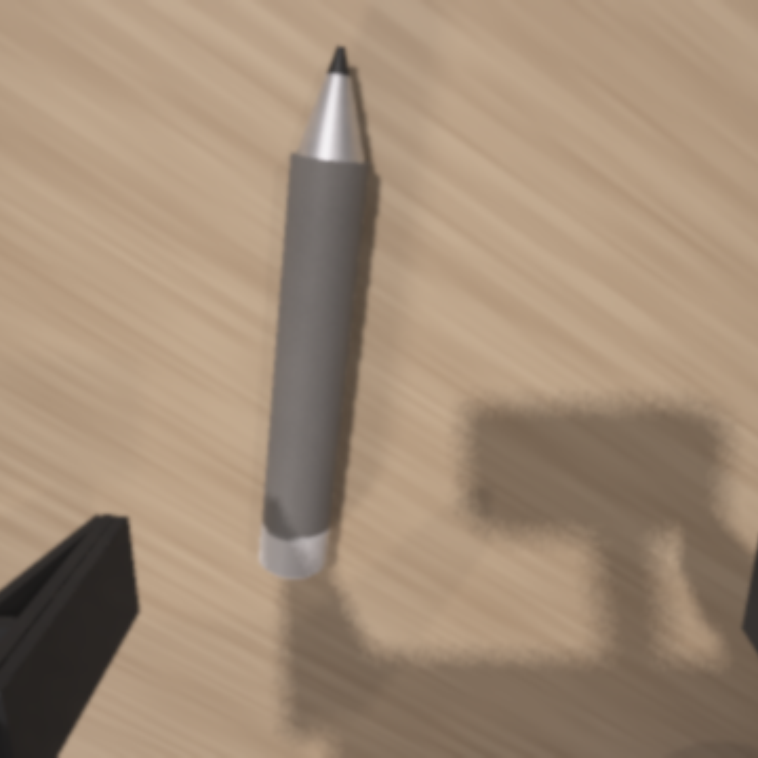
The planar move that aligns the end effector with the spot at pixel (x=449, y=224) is 0 cm right and 4 cm up.
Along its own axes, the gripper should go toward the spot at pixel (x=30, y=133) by 8 cm left and 6 cm up.
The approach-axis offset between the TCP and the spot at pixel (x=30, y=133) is 7 cm.
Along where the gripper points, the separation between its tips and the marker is 5 cm.
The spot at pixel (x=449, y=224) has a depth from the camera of 16 cm.
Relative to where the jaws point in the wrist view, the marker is 2 cm up.
